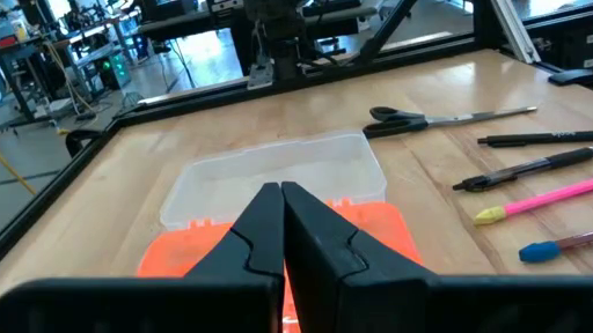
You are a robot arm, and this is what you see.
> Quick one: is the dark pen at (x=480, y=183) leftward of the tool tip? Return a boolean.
false
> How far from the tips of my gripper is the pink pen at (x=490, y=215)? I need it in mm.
approximately 289 millimeters
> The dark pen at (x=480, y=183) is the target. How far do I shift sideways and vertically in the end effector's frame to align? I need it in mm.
212 millimeters to the right, 112 millimeters down
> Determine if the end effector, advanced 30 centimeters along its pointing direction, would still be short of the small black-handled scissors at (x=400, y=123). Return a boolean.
true
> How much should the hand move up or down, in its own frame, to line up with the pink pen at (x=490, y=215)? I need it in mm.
120 millimeters down
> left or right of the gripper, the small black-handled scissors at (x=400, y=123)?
right
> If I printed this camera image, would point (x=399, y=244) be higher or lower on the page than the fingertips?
lower
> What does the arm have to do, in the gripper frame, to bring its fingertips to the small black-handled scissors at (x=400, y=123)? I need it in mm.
195 millimeters to the right, 105 millimeters down, 370 millimeters forward
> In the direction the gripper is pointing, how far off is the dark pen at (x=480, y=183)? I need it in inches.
approximately 8.5 inches
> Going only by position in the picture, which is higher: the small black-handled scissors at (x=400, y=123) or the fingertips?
the small black-handled scissors at (x=400, y=123)
